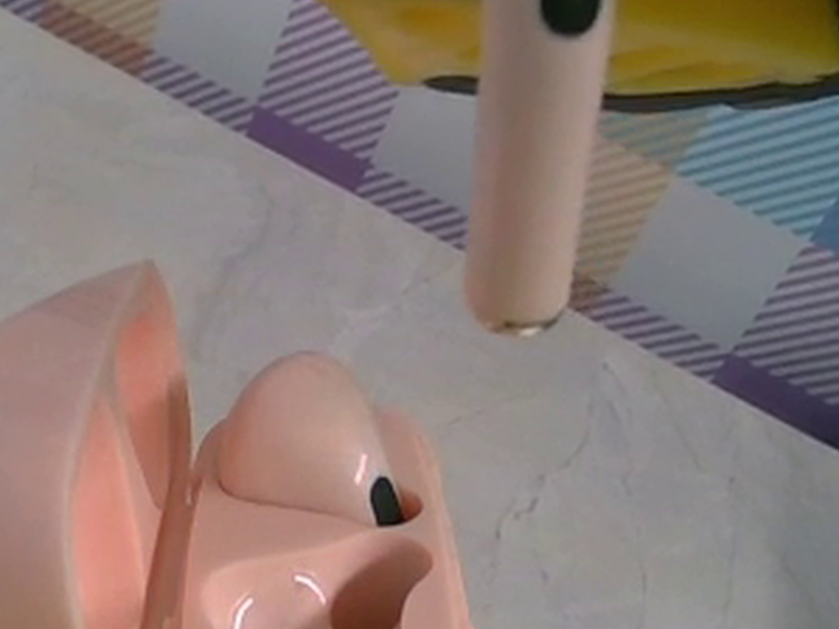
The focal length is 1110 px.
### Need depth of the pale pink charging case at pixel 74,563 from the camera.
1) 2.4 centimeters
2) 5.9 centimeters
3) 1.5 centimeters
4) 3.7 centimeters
2)

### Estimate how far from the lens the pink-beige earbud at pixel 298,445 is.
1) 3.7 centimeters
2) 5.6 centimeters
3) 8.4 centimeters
3)

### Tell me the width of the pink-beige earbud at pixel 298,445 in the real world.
1.2 centimeters

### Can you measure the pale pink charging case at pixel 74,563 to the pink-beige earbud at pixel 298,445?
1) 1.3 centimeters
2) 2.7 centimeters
2)

